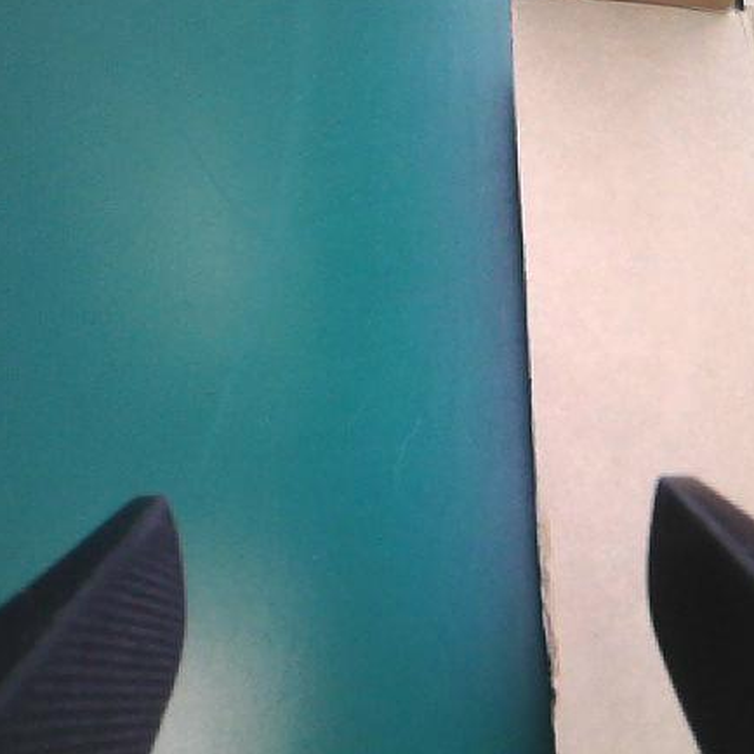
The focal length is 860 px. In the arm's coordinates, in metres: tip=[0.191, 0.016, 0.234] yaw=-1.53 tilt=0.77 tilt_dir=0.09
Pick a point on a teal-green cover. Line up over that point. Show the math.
Teal-green cover: pixel (188, 219)
Where the gripper would land: (441, 633)
Gap right in the image ≈ -0.096 m
Gap up in the image ≈ 0.165 m
Image right, in the arm's axes = (cos(yaw), sin(yaw)) = (cos(-1.53), sin(-1.53)) = (0.041, -0.999)
Image up, in the arm's axes = (-sin(yaw), cos(yaw)) = (0.999, 0.041)
Move = gap right * image right + gap up * image up = -0.096 * (0.041, -0.999) + 0.165 * (0.999, 0.041) = (0.161, 0.103) m
Target = tip + move = (0.191, 0.016) + (0.161, 0.103) = (0.352, 0.119) m
Length of the move = sqrt(0.161^2 + 0.103^2) = 0.191 m
Lined up to begin with (within 0.02 m)? 0.191 >= 0.02, so no
